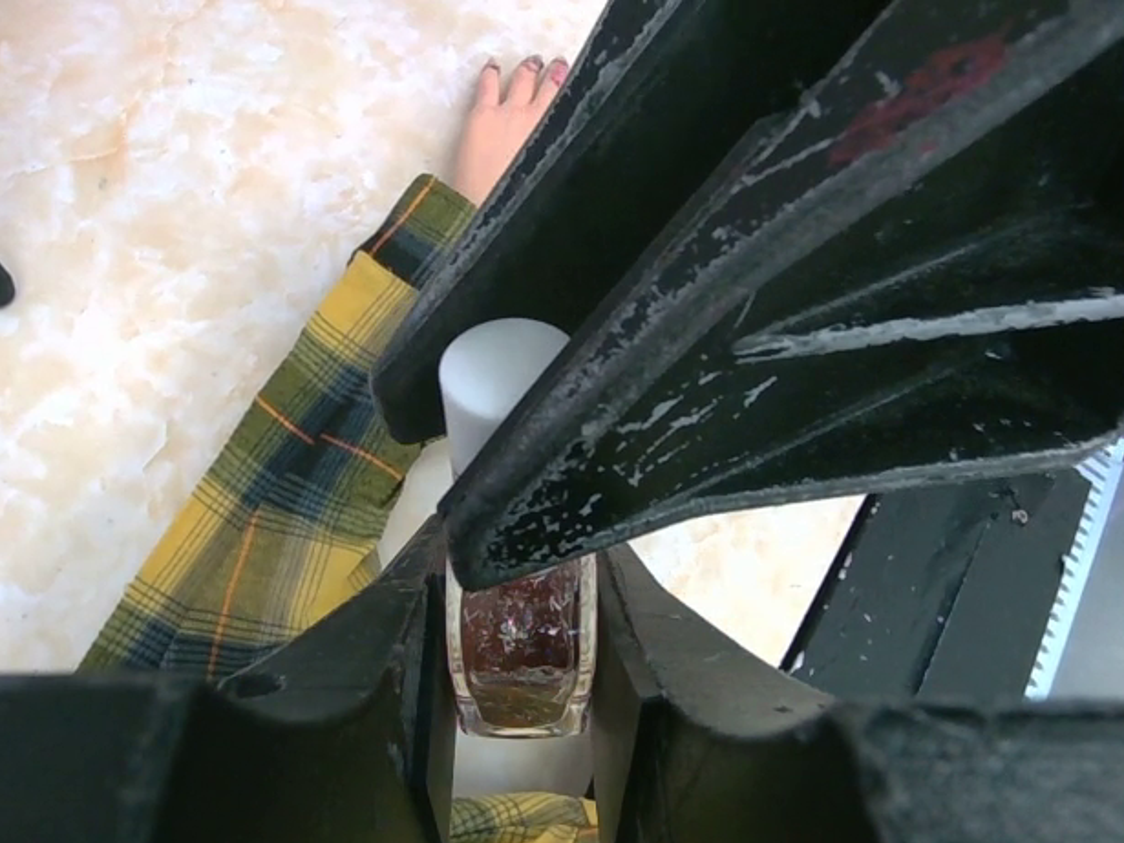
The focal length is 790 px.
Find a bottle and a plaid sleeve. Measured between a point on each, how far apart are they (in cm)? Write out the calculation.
Bottle: at (521, 622), depth ≈ 10.5 cm
Plaid sleeve: at (258, 565), depth ≈ 31.6 cm
Gap in the image plane ≈ 10.9 cm
Depth gap = 31.6 − 10.5 = 21.1 cm
Straight-line distance = √(gap in the image plane² + depth gap²) = √(10.9² + 21.1²) = 23.7 cm
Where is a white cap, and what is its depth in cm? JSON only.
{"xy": [499, 355], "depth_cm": 8.4}
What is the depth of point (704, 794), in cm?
4.8
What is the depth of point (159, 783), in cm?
3.5
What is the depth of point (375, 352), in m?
0.364
